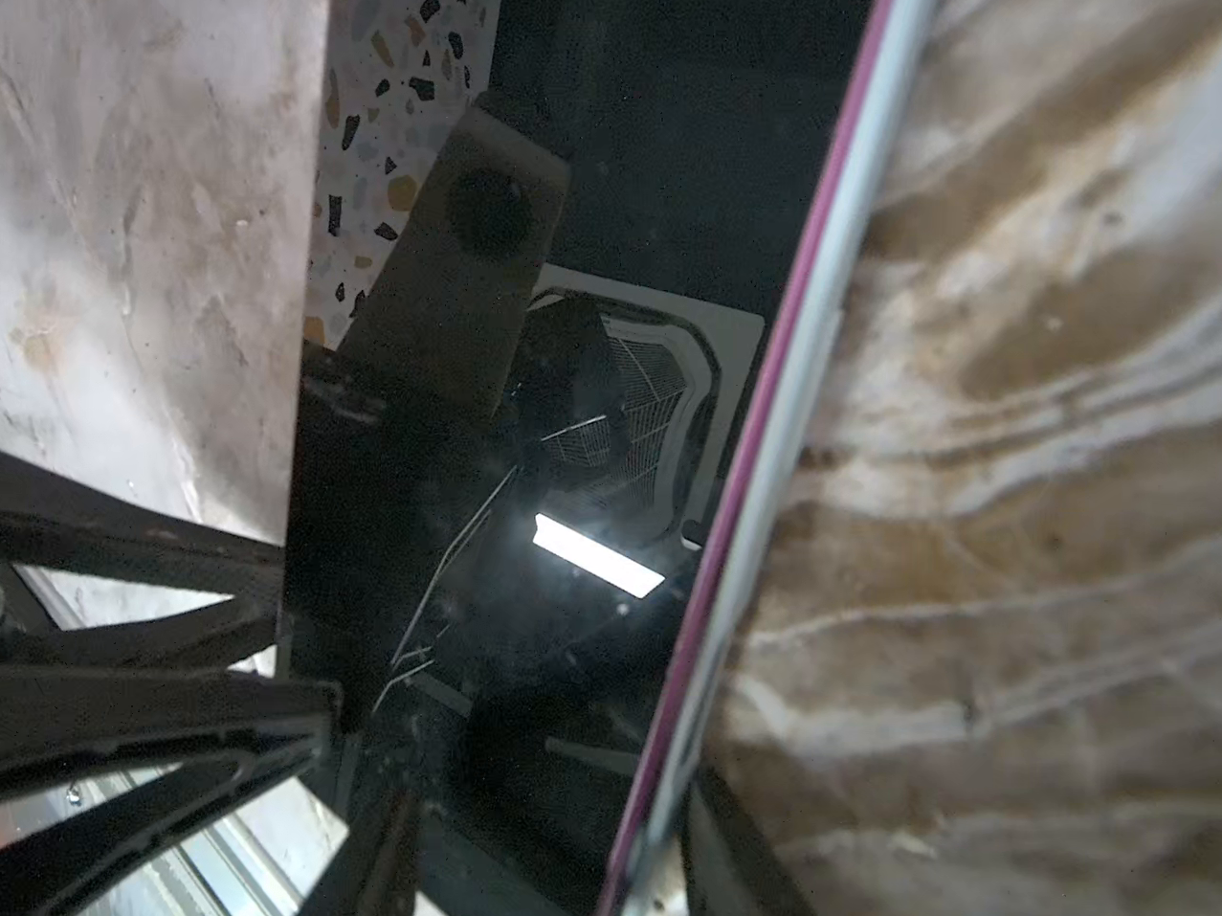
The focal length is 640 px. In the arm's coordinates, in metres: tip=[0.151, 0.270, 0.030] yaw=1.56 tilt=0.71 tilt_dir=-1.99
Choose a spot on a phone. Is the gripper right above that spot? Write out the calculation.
Phone: at (561, 381)
Spot straight below the gripper: (562, 789)
Gap right in the picture ≈ -0.003 m
Gap up in the picture ≈ 0.057 m
Picture right, in the arm's axes = (cos(yaw), sin(yaw)) = (cos(1.56), sin(1.56)) = (0.011, 1.000)
Picture up, in the arm's axes = (-sin(yaw), cos(yaw)) = (-1.000, 0.011)
Move = gap right × picture right + gap up × picture up = -0.003 × (0.011, 1.000) + 0.057 × (-1.000, 0.011) = (-0.057, -0.002) m
Goal = tip + move = (0.151, 0.270) + (-0.057, -0.002) = (0.094, 0.268) m
Distance to move = √((-0.057)² + (-0.002)²) = 0.057 m
Lined up (within 0.02 m)? 0.057 ≥ 0.02, so no
